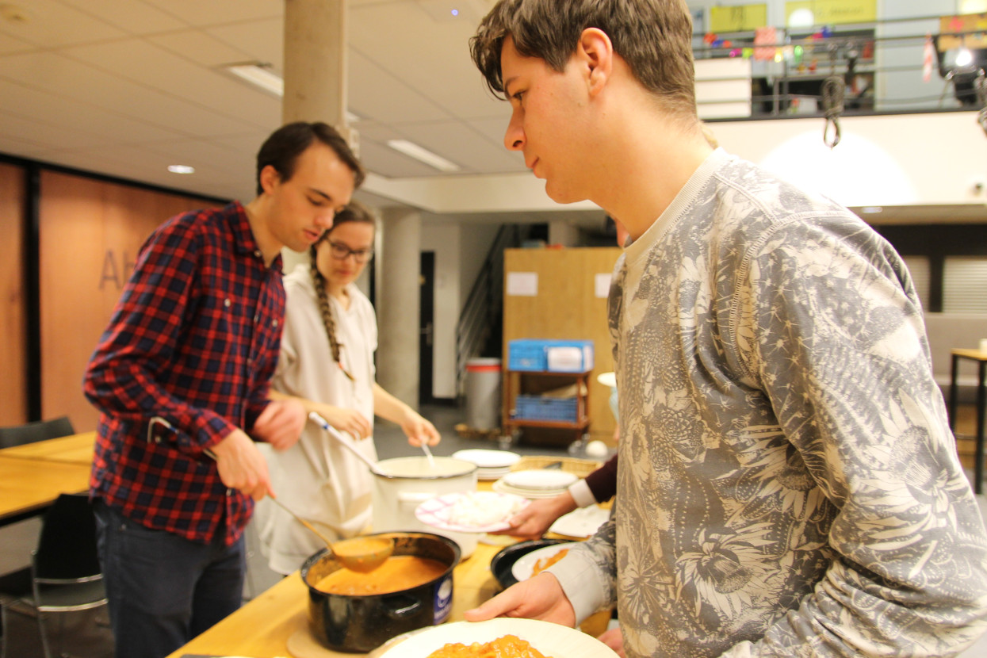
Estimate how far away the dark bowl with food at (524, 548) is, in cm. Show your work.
Endpoints: (502, 589), (570, 540)
Actual span ≈ 19.1 cm
Apparent span = √((570 - 502)² + (589 - 540)²) = 84 px
Focal length ≈ 620 px
Depth = focal length × actual span / apparent span = 620 × 19.1 / 84 = 141.0 cm
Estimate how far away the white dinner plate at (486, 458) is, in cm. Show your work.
Endpoints: (452, 455), (518, 460)
Actual span ≈ 25.6 cm
Apparent span = √((518 - 452)² + (460 - 455)²) = 66 px
Depth = focal length × actual span / apparent span = 620 × 25.6 / 66 = 240.5 cm
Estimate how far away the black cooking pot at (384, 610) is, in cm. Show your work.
Endpoints: (309, 599), (460, 558)
Actual span ≈ 27.7 cm
Apparent span = √((460 - 309)² + (599 - 558)²) = 156 px
Depth = focal length × actual span / apparent span = 620 × 27.7 / 156 = 110.1 cm
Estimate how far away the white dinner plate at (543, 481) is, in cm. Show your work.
Endpoints: (500, 479), (577, 479)
Actual span ≈ 24.8 cm
Apparent span = 577 - 500 = 77 px
Depth = focal length × actual span / apparent span = 620 × 24.8 / 77 = 199.7 cm
